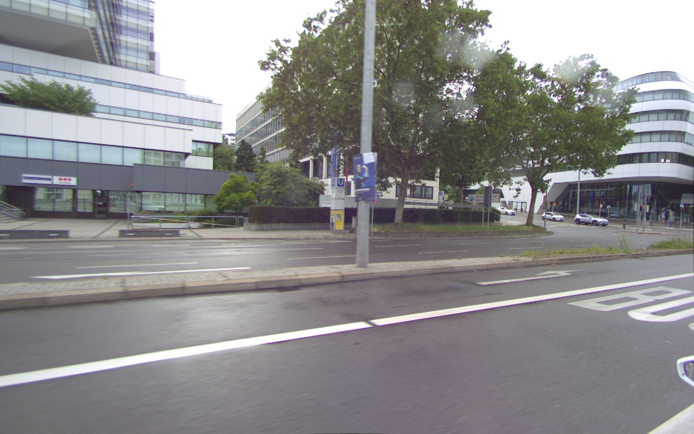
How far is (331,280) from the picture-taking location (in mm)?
7998

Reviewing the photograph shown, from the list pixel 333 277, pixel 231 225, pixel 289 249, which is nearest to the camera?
pixel 333 277

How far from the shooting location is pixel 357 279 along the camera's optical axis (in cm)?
846

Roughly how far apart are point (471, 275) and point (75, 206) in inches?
1561

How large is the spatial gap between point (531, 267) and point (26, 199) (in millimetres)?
42037

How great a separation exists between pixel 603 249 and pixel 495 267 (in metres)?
9.33

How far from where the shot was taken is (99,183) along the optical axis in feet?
113

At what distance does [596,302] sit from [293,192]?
3097 centimetres

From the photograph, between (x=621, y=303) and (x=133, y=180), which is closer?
(x=621, y=303)

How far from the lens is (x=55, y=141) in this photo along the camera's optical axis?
32744mm

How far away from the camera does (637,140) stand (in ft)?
216

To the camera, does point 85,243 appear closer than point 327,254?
No

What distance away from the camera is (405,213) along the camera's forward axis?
110 feet

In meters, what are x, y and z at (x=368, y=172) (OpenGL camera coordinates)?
(0.48, 1.15, -9.11)

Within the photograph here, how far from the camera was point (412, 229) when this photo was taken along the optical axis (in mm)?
25379

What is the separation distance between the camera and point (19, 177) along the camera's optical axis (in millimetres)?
31542

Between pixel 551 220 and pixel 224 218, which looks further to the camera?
pixel 551 220

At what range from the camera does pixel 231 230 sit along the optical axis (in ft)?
78.6

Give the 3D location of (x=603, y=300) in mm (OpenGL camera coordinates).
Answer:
(4735, -1452, -6645)

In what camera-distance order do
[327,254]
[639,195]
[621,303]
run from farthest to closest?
[639,195], [327,254], [621,303]

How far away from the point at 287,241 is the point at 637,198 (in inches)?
2180

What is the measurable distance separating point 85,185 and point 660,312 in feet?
136

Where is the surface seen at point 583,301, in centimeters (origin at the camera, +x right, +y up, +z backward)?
(424, -143, -645)
